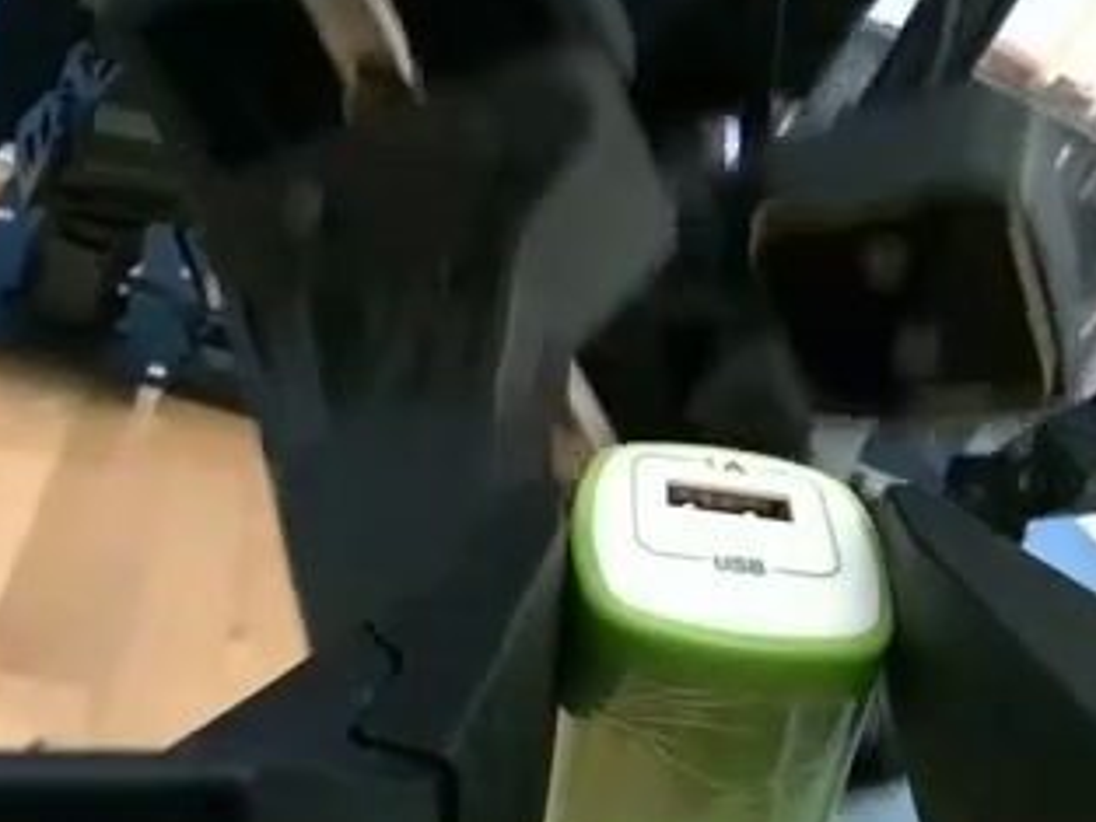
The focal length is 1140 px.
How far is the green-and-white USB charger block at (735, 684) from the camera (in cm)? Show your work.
Real size: about 2.4 cm
Opposite edges: (566, 669), (869, 696)
Size in pixels = sqrt((869 - 566)^2 + (696 - 669)^2) = 304 px
Depth = focal length * real size / size in pixels = 1140 * 2.4 / 304 = 9.0 cm
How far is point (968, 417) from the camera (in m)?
0.211
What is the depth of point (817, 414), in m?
0.216
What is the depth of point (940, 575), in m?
0.085
